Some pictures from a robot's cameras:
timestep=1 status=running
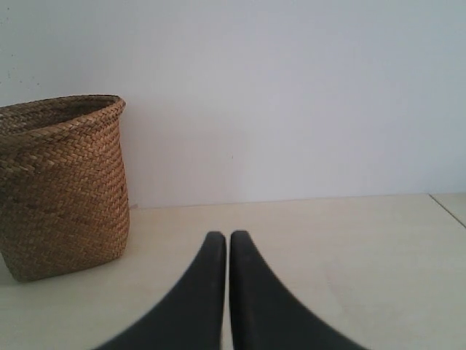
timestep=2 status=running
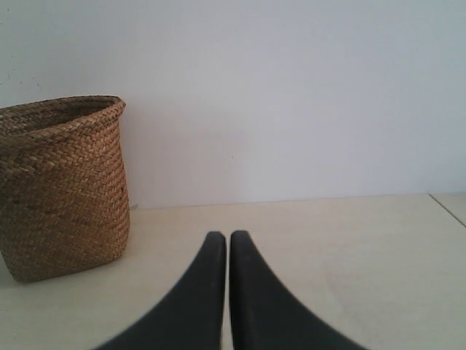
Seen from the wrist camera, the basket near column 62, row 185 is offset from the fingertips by 0.22 m left.
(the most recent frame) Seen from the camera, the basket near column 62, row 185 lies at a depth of 0.48 m.
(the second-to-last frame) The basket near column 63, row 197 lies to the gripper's left.
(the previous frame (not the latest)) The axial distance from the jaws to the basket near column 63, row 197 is 0.34 m.
